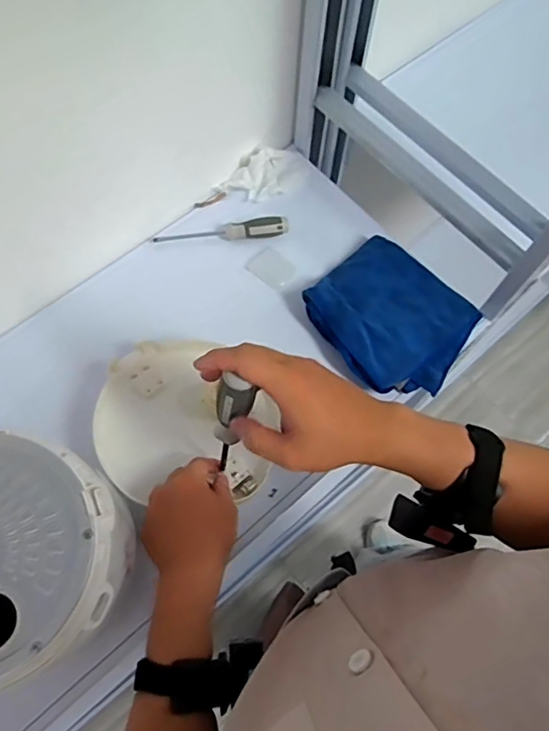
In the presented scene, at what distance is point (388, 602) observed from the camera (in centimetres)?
37.4

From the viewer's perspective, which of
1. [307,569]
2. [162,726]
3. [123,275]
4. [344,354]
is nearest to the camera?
[162,726]

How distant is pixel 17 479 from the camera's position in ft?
1.456

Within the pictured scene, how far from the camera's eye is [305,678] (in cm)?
35.2

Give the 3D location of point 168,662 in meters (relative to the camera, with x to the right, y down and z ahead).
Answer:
(-0.085, 0.240, 0.428)

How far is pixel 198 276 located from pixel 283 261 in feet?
0.403

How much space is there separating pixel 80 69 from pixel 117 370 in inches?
15.22

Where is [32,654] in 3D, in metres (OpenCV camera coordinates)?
(-0.180, 0.216, 0.397)

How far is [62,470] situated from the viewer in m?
0.441

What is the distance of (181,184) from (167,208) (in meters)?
0.040

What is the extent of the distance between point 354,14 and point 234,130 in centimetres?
21.1

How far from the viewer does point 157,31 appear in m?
0.676

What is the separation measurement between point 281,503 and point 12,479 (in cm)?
30.9

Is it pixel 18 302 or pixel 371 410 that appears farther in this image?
pixel 18 302

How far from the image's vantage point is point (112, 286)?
742mm

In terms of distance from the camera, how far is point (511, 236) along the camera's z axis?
0.686m

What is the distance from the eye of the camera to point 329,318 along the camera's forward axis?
68.1cm

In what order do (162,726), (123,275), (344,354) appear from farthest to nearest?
(123,275), (344,354), (162,726)

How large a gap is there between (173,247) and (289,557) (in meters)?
1.052

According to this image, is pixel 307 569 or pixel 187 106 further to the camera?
pixel 307 569

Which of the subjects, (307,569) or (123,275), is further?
(307,569)

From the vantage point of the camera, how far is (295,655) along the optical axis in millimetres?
386

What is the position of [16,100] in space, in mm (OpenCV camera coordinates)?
(-320, -328, 677)
